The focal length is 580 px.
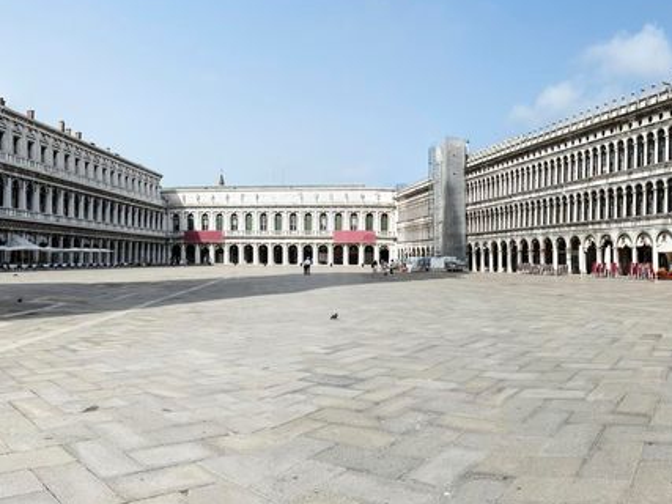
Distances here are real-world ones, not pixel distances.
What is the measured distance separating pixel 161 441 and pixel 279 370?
2640 mm

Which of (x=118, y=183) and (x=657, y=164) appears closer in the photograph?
(x=657, y=164)

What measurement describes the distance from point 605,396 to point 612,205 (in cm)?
4982

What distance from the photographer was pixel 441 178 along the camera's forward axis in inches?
2964

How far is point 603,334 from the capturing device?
391 inches

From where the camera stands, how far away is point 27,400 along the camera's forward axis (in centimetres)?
475

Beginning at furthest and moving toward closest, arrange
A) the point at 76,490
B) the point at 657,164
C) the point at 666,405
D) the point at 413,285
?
the point at 657,164, the point at 413,285, the point at 666,405, the point at 76,490

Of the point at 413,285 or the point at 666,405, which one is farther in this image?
the point at 413,285

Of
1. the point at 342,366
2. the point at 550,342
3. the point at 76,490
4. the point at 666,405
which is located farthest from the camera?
the point at 550,342

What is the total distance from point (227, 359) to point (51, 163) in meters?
58.4

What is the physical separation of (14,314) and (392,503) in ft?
36.7

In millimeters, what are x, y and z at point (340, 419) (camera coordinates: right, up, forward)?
(23, -1297, 4538)

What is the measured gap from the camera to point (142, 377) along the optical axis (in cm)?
584

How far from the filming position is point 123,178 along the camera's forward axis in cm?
7560

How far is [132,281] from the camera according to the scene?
29.4m

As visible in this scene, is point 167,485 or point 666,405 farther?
point 666,405

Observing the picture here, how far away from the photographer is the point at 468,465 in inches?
143

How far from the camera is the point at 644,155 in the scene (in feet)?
157

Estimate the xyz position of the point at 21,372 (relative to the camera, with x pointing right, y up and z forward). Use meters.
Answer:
(-3.37, -1.29, 5.88)

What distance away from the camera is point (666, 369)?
273 inches

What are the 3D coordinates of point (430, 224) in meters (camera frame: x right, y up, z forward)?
(12.29, 3.66, 80.09)

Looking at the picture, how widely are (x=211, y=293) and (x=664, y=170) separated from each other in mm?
38363

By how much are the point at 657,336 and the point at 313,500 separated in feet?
27.9
